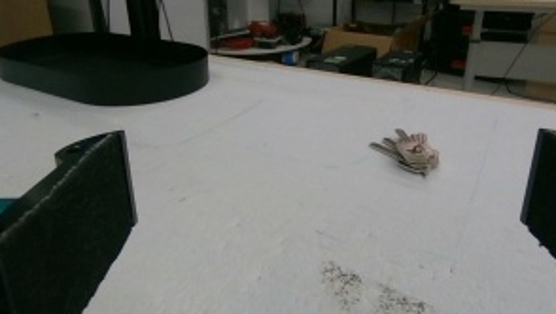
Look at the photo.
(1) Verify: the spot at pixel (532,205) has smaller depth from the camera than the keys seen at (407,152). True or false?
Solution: True
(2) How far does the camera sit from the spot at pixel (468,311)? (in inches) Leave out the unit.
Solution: 6.6
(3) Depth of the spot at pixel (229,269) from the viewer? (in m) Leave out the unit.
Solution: 0.193
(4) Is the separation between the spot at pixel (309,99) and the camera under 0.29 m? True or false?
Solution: False
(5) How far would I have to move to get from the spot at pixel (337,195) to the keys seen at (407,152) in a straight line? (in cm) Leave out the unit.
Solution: 7.1
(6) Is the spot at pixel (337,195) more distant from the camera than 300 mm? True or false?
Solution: False
